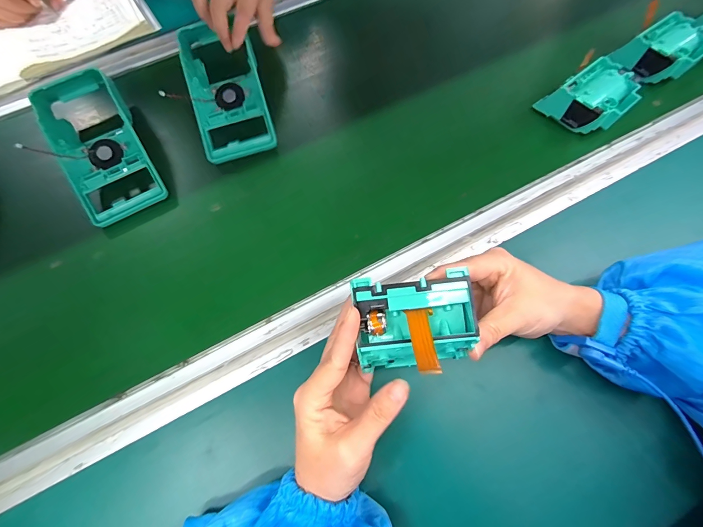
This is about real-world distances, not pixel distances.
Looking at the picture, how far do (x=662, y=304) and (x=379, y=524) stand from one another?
249mm

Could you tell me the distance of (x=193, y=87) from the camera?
1.296 ft

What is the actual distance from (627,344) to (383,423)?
0.193m

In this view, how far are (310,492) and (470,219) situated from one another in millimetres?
279

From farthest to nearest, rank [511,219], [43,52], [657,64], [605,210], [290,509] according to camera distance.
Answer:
[605,210] → [43,52] → [657,64] → [511,219] → [290,509]

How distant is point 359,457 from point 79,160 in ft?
1.357

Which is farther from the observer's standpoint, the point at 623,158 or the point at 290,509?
the point at 623,158

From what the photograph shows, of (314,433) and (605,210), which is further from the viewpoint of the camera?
(605,210)

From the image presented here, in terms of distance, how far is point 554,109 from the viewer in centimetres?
38.6

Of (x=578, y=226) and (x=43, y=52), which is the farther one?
(x=578, y=226)

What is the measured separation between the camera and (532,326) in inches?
9.11

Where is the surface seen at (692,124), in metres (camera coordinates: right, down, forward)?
(0.392, -0.160, 0.390)

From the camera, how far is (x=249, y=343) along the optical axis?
304 millimetres

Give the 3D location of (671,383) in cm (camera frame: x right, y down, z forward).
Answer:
(23.2, 8.7, 24.6)

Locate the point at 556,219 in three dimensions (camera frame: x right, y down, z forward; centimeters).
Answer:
(53.9, -11.5, 89.1)

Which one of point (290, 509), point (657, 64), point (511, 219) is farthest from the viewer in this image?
point (657, 64)

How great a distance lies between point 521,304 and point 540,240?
81.1 centimetres

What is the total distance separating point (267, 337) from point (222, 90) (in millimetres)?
298

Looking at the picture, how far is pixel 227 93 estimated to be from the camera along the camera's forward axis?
1.312 feet

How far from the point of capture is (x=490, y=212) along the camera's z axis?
1.154 ft

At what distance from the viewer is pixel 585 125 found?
0.370 m

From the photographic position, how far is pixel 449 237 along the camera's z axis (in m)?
0.344

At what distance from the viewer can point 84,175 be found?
1.204 feet
